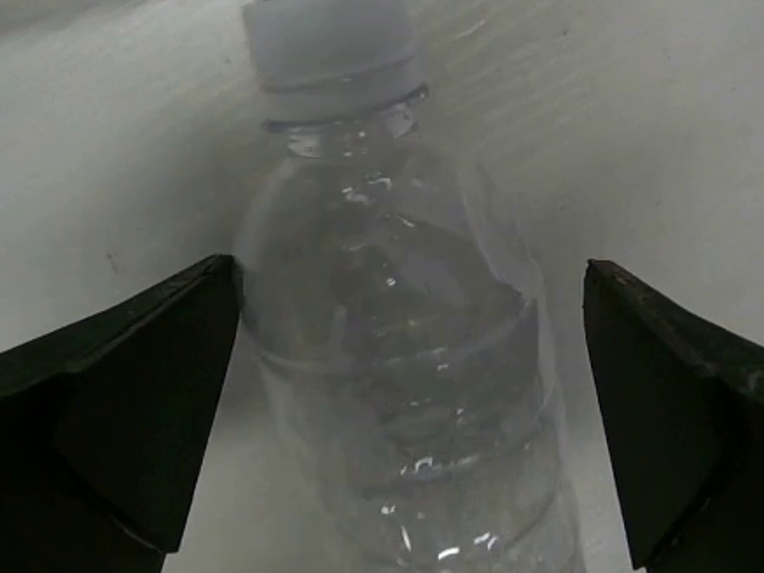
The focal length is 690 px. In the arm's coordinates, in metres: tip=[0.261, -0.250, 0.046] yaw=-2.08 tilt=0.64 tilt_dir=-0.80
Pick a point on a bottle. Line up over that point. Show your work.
Bottle: pixel (397, 320)
Spot straight below the gripper: (399, 255)
Offset right in the image ≈ -0.001 m
Offset up in the image ≈ -0.015 m
Image right, in the arm's axes = (cos(yaw), sin(yaw)) = (cos(-2.08), sin(-2.08)) = (-0.487, -0.873)
Image up, in the arm's axes = (-sin(yaw), cos(yaw)) = (0.873, -0.487)
Move = offset right × image right + offset up × image up = -0.001 × (-0.487, -0.873) + (-0.015) × (0.873, -0.487) = (-0.013, 0.008) m
Target = tip + move = (0.261, -0.250) + (-0.013, 0.008) = (0.248, -0.242) m
Length of the move = √((-0.013)² + 0.008²) = 0.015 m
Lined up already (within 0.02 m)? 0.015 < 0.02, so yes
